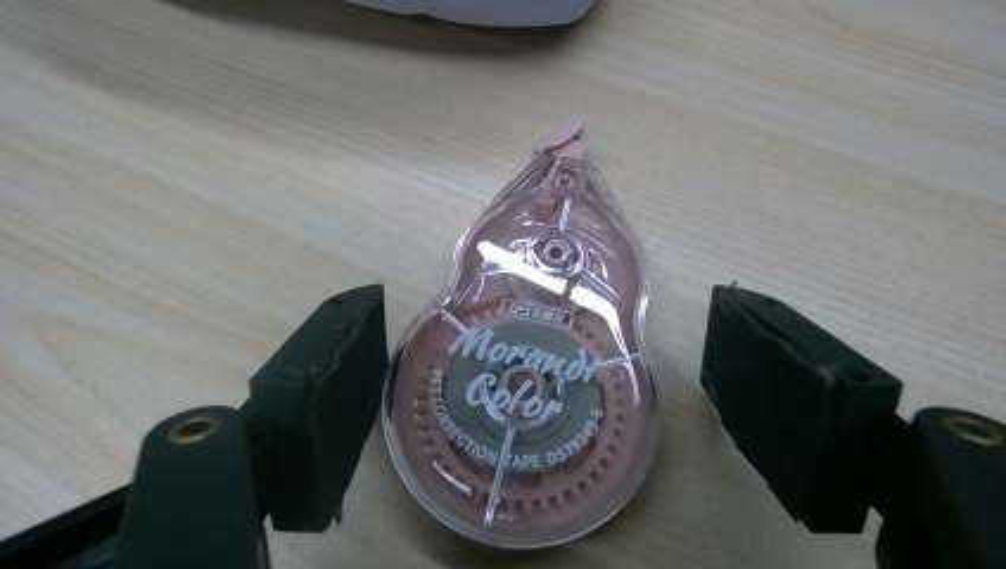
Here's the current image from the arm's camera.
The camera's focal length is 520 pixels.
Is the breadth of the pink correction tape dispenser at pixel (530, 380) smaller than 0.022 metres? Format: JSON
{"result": false}
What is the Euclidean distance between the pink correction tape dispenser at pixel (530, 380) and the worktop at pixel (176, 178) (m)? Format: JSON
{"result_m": 0.114}
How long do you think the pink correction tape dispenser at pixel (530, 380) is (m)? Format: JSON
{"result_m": 0.063}
